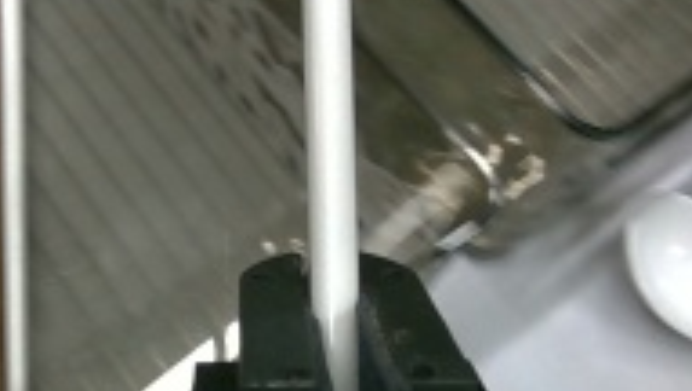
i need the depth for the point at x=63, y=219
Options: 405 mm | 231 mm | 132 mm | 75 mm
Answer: 231 mm
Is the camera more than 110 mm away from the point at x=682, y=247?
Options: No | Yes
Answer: Yes
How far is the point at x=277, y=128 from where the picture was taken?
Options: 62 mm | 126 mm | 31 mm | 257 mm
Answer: 257 mm
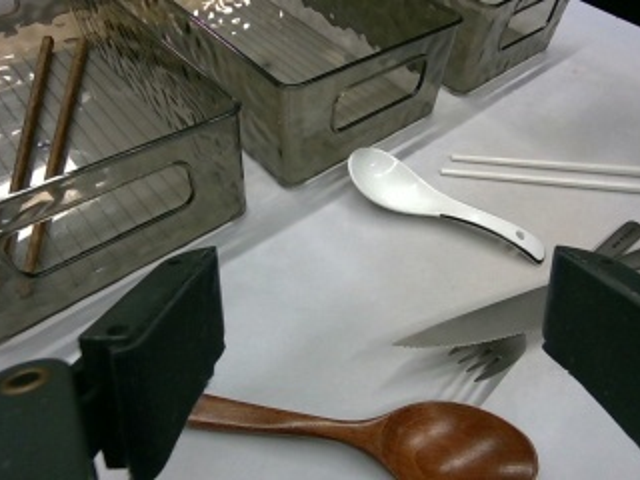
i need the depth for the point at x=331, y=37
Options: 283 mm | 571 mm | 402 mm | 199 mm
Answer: 402 mm
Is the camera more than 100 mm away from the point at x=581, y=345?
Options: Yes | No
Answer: No
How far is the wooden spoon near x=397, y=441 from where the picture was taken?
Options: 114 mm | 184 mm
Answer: 184 mm
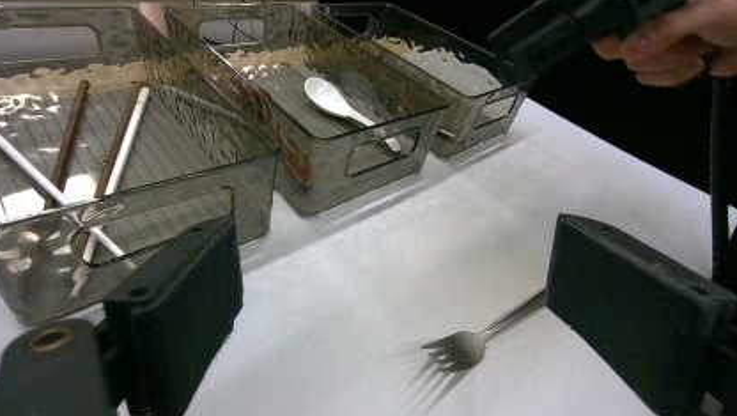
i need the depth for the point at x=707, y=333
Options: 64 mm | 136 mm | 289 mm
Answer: 64 mm
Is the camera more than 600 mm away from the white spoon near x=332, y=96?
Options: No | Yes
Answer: No
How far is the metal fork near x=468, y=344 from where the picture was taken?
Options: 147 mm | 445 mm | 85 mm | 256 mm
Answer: 256 mm
